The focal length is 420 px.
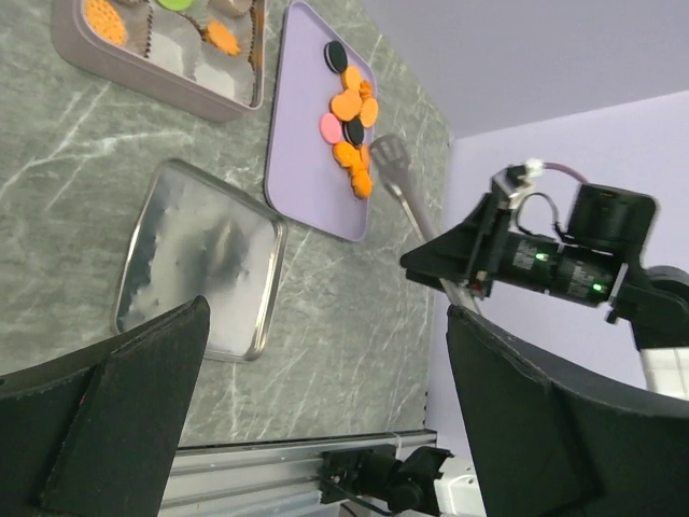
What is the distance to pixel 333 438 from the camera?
2.051ft

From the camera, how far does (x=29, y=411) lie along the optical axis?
65 mm

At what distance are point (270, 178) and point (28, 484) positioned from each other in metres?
0.488

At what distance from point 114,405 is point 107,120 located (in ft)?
1.205

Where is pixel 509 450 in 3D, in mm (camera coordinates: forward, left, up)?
(94, -37, -43)

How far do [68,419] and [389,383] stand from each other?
2.365ft

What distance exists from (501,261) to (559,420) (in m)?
0.386

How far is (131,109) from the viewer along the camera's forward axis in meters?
0.395

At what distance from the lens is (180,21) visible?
0.409 m

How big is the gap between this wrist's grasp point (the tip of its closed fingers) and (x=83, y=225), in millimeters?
305

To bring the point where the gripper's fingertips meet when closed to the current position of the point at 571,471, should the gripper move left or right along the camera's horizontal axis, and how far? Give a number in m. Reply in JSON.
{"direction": "right", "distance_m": 0.044}

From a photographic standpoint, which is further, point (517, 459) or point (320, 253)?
point (320, 253)

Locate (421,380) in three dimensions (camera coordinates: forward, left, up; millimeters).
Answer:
(861, -161, -244)

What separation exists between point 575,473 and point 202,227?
0.435 m

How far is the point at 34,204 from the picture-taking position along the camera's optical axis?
1.084 feet

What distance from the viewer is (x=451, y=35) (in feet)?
2.505

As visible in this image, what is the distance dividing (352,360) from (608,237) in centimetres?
40.3

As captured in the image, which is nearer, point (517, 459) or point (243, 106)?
point (517, 459)

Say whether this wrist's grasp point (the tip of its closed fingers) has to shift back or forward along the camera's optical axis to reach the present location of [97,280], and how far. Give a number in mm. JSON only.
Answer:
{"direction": "forward", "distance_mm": 217}

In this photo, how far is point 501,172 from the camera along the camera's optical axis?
1.610 ft

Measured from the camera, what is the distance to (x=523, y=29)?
727mm

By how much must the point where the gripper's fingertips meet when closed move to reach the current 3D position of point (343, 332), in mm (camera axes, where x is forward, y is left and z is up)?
(503, -7, -92)

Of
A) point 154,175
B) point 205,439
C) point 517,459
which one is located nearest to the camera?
point 517,459

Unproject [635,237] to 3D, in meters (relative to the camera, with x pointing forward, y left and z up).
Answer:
(0.387, -0.272, 0.022)

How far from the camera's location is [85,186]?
1.182 ft

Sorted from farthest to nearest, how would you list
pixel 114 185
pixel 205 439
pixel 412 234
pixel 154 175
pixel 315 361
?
pixel 412 234, pixel 315 361, pixel 205 439, pixel 154 175, pixel 114 185

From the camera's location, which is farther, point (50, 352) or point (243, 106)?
point (243, 106)
